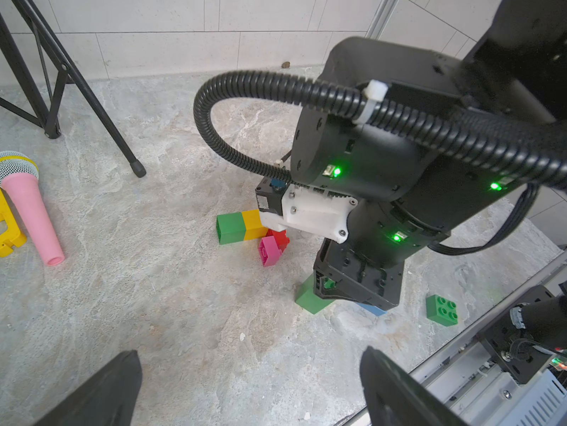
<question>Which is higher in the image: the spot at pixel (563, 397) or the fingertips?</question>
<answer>the fingertips</answer>
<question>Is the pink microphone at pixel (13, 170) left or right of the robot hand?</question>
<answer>left</answer>
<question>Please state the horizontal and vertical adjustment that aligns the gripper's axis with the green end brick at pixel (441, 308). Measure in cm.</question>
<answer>right 27.3 centimetres / down 16.6 centimetres</answer>
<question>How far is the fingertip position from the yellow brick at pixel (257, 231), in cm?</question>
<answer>26.6 centimetres</answer>
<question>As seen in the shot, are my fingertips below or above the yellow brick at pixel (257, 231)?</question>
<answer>below</answer>
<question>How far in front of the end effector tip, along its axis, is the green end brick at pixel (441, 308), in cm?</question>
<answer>19.0 centimetres</answer>
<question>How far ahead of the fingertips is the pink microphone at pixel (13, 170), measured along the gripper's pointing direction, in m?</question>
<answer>0.254 metres</answer>
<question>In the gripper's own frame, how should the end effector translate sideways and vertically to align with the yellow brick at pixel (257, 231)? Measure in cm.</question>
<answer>right 0.9 centimetres / down 8.4 centimetres</answer>
